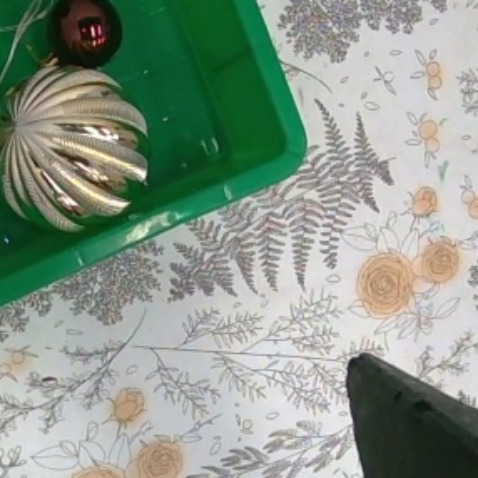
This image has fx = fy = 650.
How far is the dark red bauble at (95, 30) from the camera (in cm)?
31.1
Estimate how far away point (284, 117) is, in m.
0.31
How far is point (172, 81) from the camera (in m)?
0.36
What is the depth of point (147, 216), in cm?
29.8
